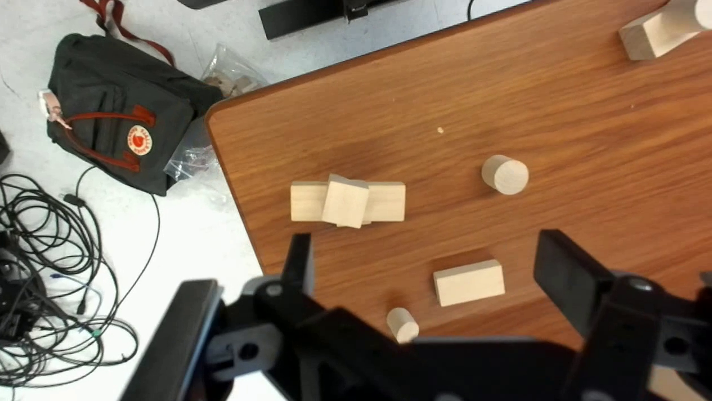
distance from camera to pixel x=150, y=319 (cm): 119.1
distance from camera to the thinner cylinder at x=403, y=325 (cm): 38.7
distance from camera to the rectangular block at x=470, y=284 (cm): 38.3
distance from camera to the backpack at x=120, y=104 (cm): 86.9
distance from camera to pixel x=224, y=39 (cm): 101.3
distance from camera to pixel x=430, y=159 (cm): 36.9
